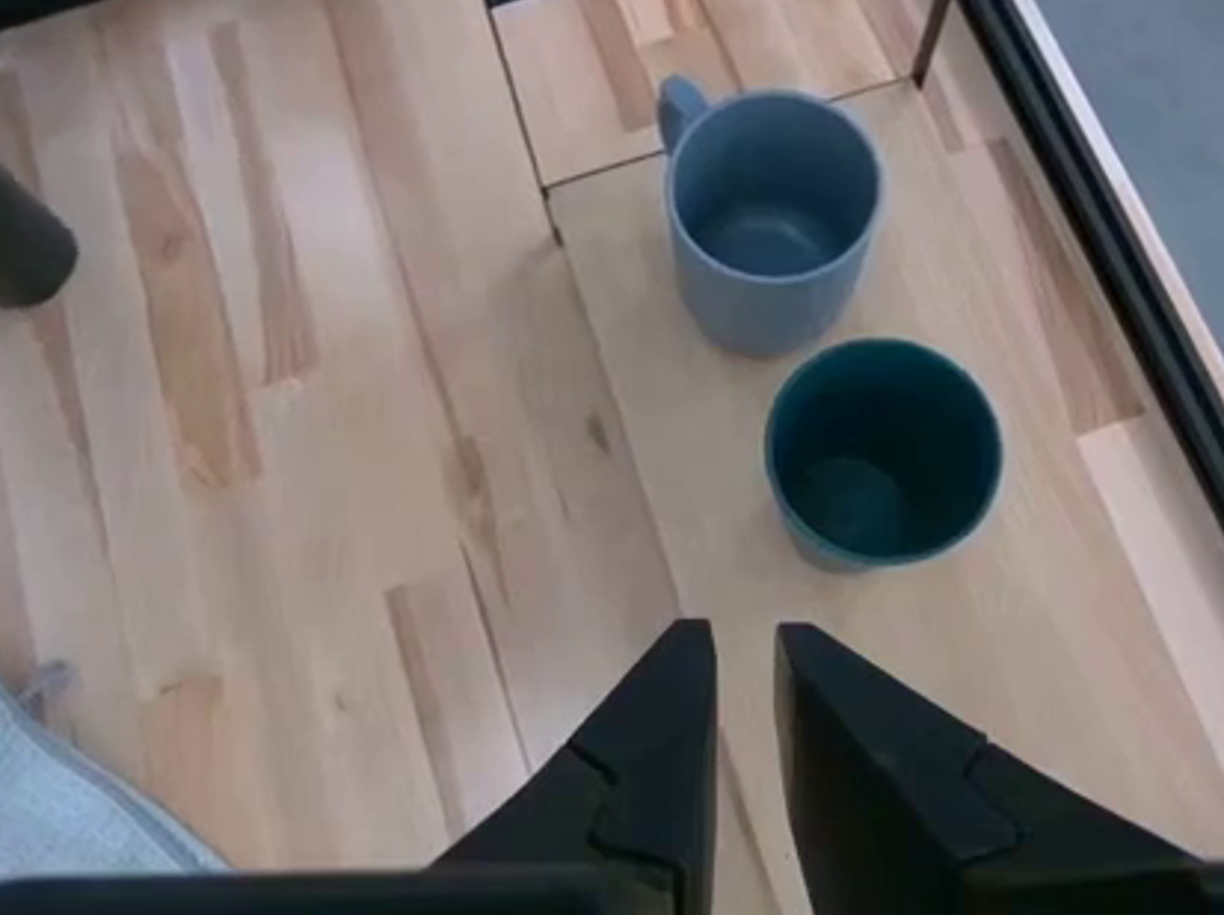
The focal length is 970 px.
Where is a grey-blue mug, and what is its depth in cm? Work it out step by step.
Location: (775, 170)
Endpoints: (770, 93), (770, 356)
Size in the image = 356 − 93 = 263 px
True size ≈ 11.2 cm
Depth = focal length × true size / size in the image = 970 × 11.2 / 263 = 41.3 cm
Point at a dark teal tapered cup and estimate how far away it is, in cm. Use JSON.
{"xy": [878, 436], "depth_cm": 41.8}
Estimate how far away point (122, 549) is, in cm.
49.8
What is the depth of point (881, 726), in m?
0.080
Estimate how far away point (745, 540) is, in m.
0.440
